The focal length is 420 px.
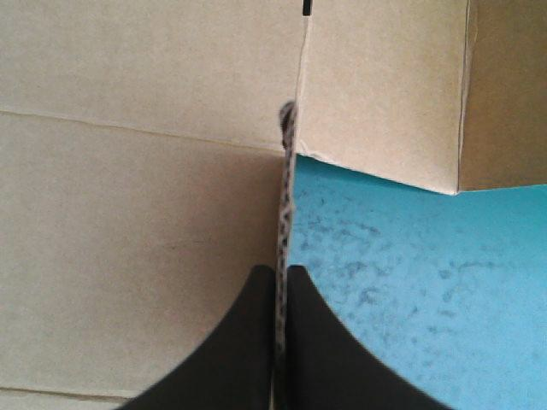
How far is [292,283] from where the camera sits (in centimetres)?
10.5

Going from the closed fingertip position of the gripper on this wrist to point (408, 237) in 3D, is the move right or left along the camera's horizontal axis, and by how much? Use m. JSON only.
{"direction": "right", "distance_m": 0.069}

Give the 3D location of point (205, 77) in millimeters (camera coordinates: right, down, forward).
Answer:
(-32, -51, 201)

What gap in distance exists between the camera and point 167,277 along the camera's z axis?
190mm

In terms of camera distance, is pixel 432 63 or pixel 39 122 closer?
pixel 39 122

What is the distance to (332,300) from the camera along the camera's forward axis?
208mm

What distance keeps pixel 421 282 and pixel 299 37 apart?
5.58 inches

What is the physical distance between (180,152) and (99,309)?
76 mm

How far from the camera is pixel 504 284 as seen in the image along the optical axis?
0.770 feet

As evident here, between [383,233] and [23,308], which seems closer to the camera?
[23,308]

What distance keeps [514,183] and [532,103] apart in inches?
1.47

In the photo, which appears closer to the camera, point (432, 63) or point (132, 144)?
point (132, 144)

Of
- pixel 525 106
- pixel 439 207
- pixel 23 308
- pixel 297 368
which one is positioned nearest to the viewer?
pixel 297 368

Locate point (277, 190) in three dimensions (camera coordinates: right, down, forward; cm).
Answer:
(0.2, 0.3, 20.6)

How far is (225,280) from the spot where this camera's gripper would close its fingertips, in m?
0.079

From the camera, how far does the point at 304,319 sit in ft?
0.290

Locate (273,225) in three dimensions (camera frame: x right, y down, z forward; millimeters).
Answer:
(1, 19, 205)

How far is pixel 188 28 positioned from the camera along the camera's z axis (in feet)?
0.661

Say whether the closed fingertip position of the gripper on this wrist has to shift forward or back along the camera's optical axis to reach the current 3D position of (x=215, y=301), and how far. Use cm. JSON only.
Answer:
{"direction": "forward", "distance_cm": 7.2}

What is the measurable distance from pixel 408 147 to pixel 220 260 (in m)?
0.115

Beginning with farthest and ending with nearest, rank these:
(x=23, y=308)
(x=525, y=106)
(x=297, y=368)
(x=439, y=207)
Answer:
(x=439, y=207)
(x=525, y=106)
(x=23, y=308)
(x=297, y=368)

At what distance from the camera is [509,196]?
240 mm

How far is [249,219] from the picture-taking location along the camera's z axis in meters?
0.201

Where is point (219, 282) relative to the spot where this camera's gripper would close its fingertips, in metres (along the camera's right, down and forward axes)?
(-0.026, 0.013, 0.073)

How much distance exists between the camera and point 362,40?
0.223 m

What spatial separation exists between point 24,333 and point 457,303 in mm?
205

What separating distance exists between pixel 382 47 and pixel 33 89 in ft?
0.556
